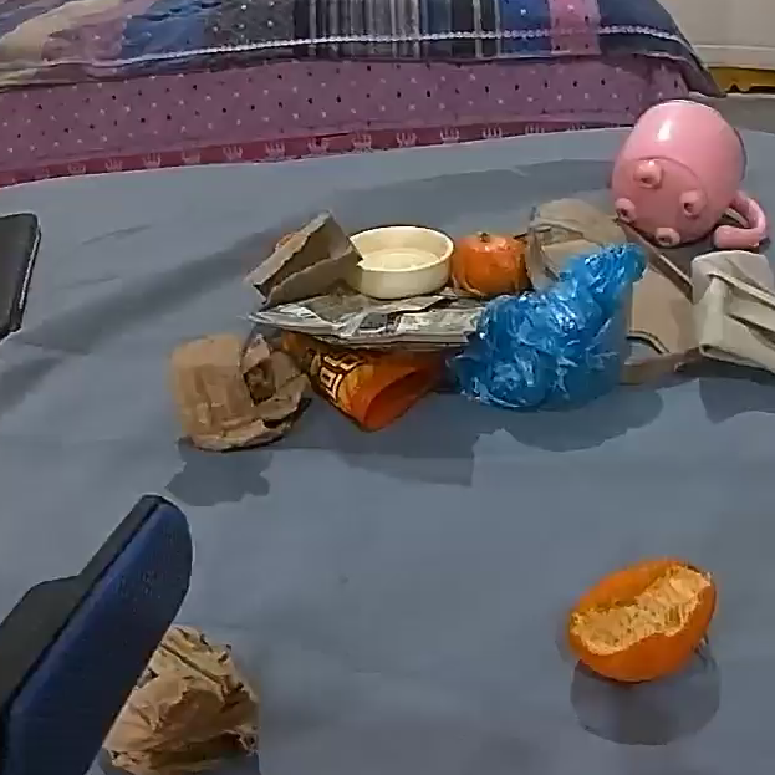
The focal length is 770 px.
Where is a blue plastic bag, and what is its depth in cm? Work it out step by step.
Pixel: (551, 346)
Edges: (464, 391), (625, 307)
Size in the image = sqrt((625 - 464)^2 + (391 - 307)^2) = 182 px
Physical size: about 7.6 cm
Distance from the camera = focal length * physical size / size in the image = 770 * 7.6 / 182 = 32.2 cm
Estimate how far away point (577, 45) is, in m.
1.265
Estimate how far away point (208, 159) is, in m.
1.262
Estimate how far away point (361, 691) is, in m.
0.200
